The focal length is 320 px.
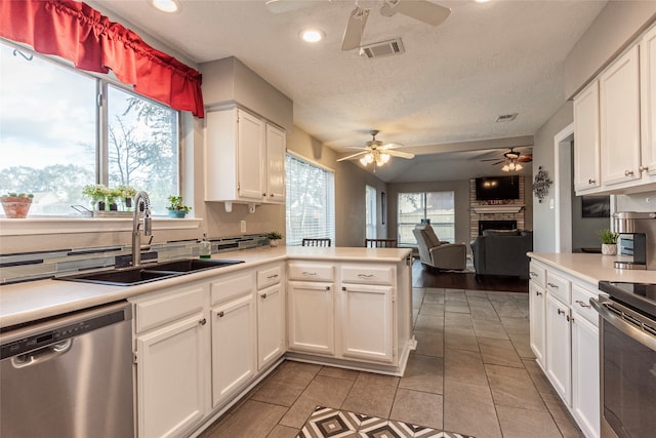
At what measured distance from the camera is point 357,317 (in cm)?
244

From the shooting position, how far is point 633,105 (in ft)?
5.81

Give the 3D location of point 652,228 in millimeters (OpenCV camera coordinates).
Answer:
(1795, 51, 1787)

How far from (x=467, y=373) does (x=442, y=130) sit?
11.7 ft

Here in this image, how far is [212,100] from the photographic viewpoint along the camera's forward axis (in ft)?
8.81

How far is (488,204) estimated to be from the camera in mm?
9672

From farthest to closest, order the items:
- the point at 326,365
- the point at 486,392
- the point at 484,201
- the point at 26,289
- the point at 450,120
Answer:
the point at 484,201 → the point at 450,120 → the point at 326,365 → the point at 486,392 → the point at 26,289

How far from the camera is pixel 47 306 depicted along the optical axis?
3.63ft

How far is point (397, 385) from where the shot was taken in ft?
7.43

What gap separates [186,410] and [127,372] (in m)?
0.45

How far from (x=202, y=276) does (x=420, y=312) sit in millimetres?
2990

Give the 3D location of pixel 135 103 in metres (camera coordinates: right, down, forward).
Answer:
(-1.40, -0.84, 2.35)

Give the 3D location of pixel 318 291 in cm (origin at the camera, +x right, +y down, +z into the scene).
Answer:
(-8, 57, 254)

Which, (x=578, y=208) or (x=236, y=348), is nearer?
(x=236, y=348)

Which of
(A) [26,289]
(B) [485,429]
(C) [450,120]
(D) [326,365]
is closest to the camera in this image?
(A) [26,289]

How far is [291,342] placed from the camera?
8.63 ft

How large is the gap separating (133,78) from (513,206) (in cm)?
982

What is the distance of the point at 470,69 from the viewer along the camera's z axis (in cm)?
290

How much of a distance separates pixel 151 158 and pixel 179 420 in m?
1.78

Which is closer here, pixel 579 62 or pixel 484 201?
pixel 579 62

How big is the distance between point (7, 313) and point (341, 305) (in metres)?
1.87

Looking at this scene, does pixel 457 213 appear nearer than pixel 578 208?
No

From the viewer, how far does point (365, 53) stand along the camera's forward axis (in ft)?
8.29
